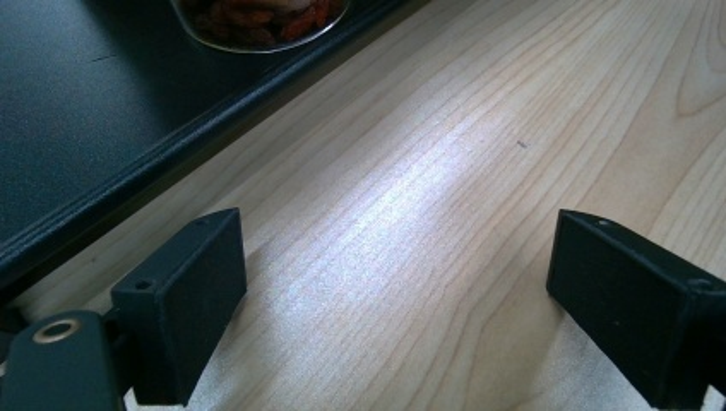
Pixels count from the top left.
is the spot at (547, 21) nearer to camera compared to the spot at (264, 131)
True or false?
false
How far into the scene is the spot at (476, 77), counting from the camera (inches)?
5.5
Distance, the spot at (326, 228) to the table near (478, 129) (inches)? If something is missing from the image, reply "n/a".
2.5
